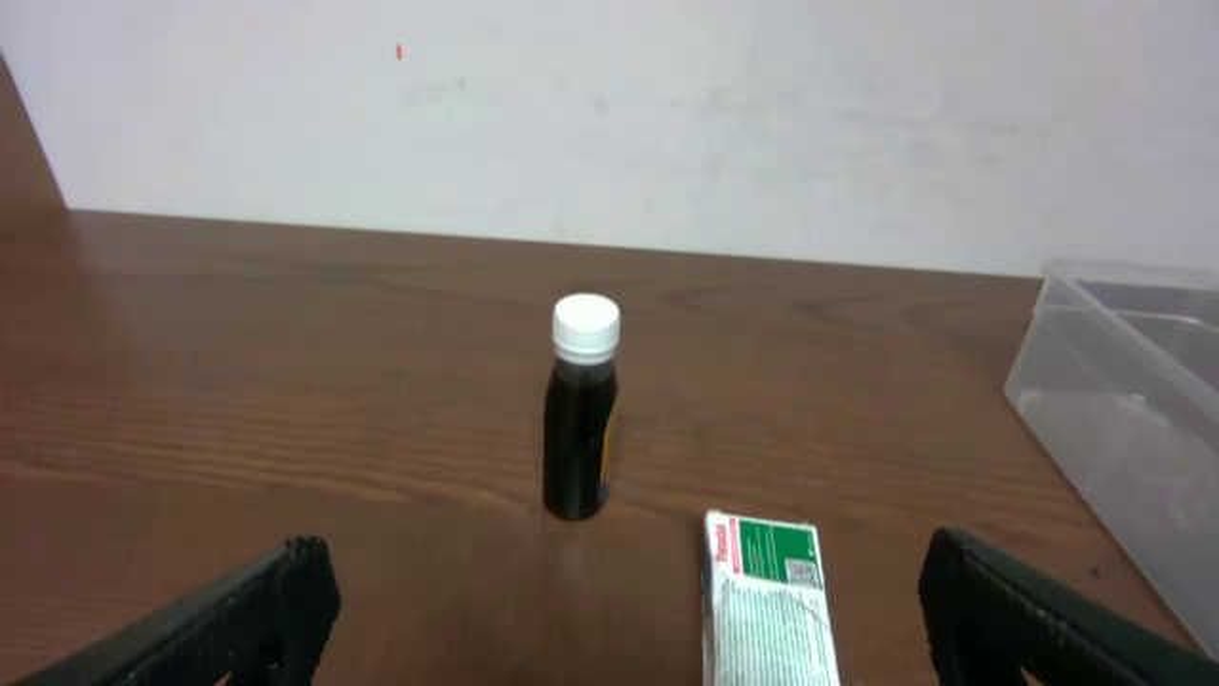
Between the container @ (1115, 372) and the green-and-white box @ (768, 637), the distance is 260 millimeters.
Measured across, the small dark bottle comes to 32 millimeters.
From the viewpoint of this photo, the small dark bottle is 281 millimeters away.
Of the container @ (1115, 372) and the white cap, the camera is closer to the white cap.
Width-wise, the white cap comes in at 28 millimeters.
